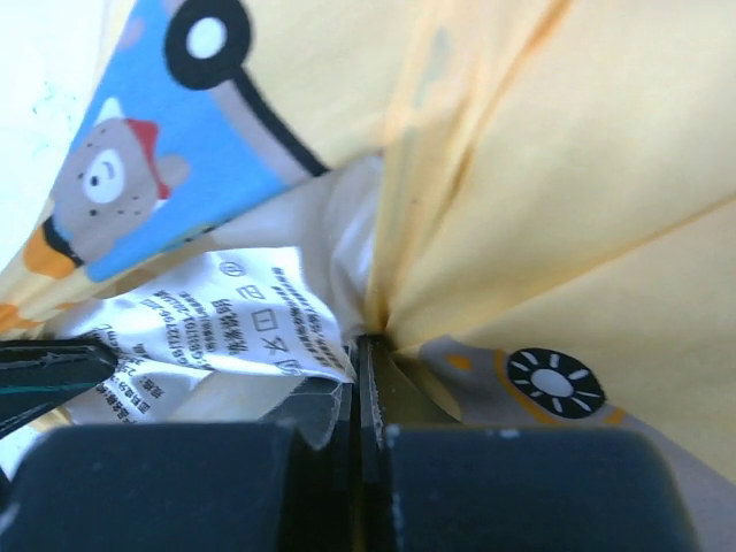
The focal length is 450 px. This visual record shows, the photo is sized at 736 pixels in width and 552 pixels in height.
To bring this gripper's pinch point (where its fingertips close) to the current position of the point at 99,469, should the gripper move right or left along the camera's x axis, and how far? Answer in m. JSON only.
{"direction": "left", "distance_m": 0.017}

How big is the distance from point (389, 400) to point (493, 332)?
0.031 metres

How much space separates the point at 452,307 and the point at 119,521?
8.6 centimetres

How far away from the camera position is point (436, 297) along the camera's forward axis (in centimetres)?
10.7

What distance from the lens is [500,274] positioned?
3.87 inches

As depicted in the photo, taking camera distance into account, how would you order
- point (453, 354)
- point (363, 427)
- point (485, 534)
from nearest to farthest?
point (485, 534)
point (363, 427)
point (453, 354)

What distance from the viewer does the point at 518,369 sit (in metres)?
0.104

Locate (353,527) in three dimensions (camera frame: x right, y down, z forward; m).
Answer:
(-0.002, 0.041, 0.072)

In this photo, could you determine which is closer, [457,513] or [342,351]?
[457,513]

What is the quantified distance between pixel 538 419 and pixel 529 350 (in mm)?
20

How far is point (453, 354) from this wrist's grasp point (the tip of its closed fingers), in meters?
0.045

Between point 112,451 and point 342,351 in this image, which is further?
point 342,351

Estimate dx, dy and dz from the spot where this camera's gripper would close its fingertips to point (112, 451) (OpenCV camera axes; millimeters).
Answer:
(-17, -8, -116)

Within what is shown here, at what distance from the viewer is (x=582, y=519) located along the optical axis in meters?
0.030

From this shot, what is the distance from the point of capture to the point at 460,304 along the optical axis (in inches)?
4.19

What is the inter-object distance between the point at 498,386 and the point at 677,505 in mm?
79

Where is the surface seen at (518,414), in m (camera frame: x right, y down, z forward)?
(0.037, 0.034, 0.110)

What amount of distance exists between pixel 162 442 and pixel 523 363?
8.7 cm

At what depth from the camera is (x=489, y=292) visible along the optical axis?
0.102 metres

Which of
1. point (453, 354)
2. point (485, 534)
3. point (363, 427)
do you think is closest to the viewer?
point (485, 534)

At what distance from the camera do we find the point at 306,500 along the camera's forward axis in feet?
0.143

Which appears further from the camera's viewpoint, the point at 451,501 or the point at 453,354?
the point at 453,354

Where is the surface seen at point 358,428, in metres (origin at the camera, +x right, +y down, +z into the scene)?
(-0.001, 0.026, 0.077)

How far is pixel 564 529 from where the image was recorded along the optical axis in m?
0.029

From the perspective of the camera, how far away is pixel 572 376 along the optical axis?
0.326 feet
